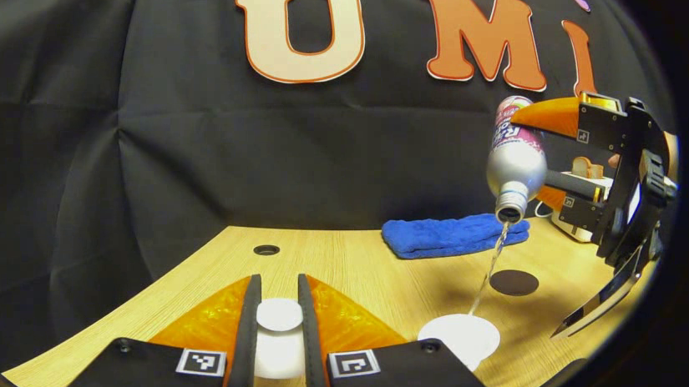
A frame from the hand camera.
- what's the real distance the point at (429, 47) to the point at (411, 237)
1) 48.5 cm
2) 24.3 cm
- 1
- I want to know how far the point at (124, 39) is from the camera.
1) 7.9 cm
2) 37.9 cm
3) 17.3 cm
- 2
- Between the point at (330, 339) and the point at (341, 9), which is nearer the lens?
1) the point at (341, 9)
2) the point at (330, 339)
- 2
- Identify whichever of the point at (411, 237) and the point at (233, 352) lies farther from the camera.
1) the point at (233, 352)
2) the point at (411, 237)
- 2
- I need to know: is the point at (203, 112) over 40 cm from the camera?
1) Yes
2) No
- 1
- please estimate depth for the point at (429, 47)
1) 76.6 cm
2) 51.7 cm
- 2
